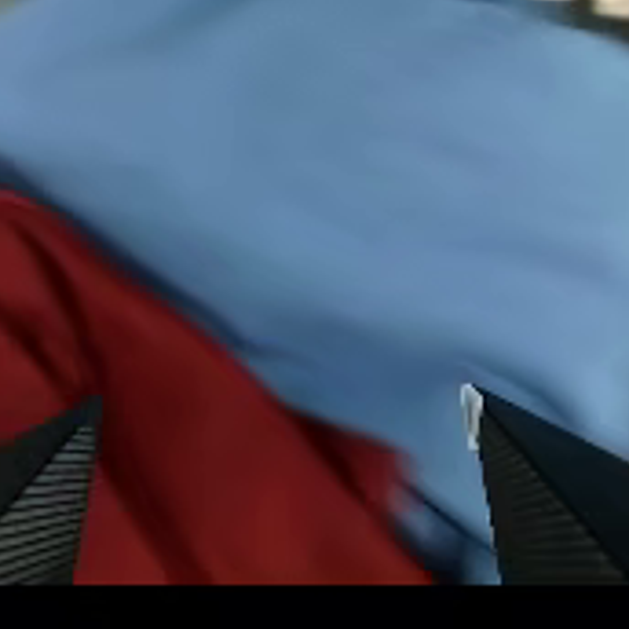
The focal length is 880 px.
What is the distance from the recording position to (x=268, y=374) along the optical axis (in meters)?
0.339

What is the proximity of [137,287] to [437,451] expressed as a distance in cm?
13.1

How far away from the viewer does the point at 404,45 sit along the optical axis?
328mm

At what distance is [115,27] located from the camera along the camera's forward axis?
328 mm

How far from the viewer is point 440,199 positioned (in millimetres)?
333

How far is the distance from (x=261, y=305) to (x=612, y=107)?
0.494ft

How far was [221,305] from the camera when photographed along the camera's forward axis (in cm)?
33.7

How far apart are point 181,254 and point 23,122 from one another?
0.258ft

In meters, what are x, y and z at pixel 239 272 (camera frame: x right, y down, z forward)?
(-0.029, -0.016, 0.336)

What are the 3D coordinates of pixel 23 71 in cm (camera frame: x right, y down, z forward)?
(-11.1, -9.3, 32.9)

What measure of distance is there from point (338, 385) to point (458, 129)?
0.351 feet

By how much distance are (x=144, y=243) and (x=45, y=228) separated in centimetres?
3.9

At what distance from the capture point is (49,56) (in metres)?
0.329

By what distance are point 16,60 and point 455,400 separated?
212 mm

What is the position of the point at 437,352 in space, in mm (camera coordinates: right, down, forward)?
(47, 15, 337)

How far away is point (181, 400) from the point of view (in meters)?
0.337

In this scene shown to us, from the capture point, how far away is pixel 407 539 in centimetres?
34.4

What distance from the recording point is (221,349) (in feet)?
1.107
